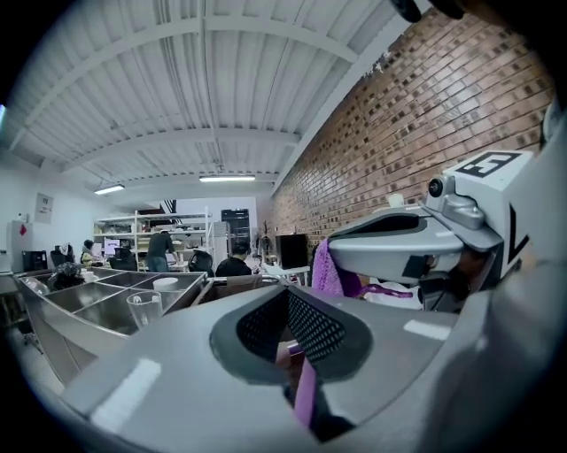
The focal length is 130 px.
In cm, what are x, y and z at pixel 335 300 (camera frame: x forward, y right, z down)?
(7.8, 3.4, 5.8)

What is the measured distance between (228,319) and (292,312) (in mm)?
55

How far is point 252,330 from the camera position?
0.066 m

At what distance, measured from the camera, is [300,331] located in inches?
3.13

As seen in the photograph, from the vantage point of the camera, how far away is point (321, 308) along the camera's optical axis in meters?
0.070

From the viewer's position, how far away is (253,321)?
6.7 cm

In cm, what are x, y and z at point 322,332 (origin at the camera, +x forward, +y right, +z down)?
(6.3, 2.3, 7.1)

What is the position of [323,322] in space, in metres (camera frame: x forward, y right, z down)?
(0.064, 0.023, 0.064)

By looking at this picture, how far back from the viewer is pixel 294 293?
0.092m

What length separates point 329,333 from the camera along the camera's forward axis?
59 millimetres

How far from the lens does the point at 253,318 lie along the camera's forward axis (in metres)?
0.067

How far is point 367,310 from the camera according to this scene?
0.204ft

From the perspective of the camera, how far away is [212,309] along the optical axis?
64mm
